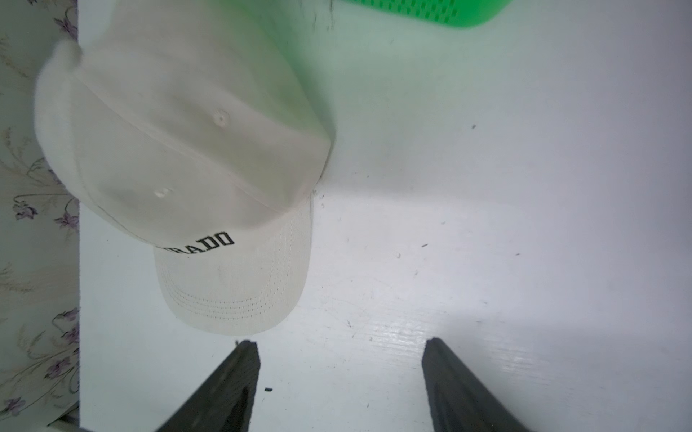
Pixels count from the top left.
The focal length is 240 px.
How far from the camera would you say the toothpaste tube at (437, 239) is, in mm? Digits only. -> Toothpaste tube not visible.
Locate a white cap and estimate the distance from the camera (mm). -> (180, 131), 124 mm
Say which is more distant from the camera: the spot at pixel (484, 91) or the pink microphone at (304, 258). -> Not found.
